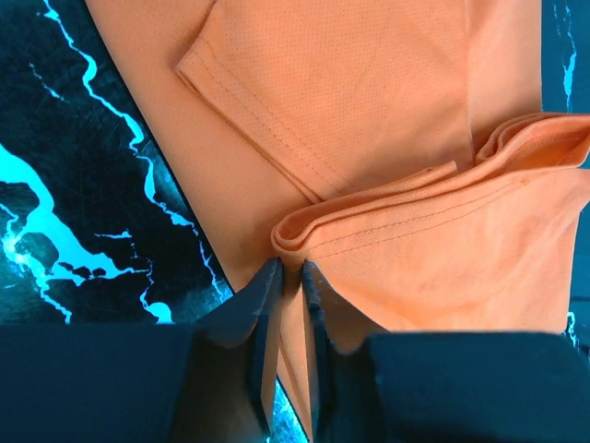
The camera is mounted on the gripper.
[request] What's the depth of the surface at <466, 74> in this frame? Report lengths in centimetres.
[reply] 17.7
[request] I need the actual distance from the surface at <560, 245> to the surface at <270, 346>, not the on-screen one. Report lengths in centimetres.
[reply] 25.2
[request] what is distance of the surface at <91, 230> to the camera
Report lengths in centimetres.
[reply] 12.5
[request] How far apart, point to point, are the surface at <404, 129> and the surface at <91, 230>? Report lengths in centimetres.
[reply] 14.0
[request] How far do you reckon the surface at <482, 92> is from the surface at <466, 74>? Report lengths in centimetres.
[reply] 2.3
